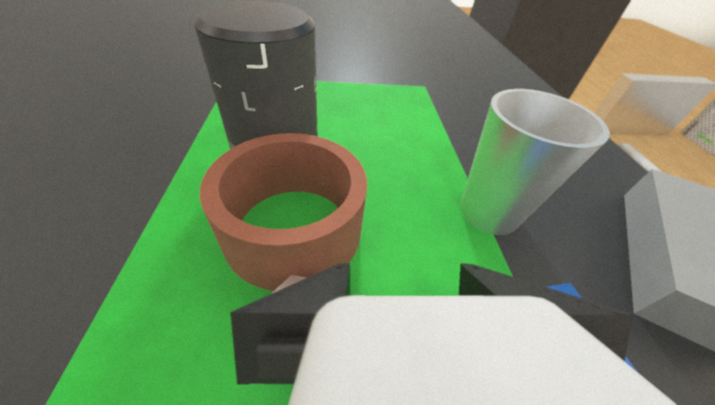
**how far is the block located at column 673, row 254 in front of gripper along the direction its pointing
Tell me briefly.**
Estimated 5.6 centimetres.

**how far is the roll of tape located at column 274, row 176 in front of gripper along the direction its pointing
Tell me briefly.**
Estimated 9.7 centimetres.

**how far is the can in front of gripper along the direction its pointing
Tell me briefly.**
Estimated 6.6 centimetres.

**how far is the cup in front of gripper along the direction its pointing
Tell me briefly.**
Estimated 4.8 centimetres.

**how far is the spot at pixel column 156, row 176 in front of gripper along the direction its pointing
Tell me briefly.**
Estimated 11.2 centimetres.

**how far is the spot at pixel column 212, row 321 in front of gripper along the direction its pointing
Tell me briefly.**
Estimated 2.6 centimetres.

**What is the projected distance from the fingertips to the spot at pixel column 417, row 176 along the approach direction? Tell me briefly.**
14.1 centimetres from the fingertips.

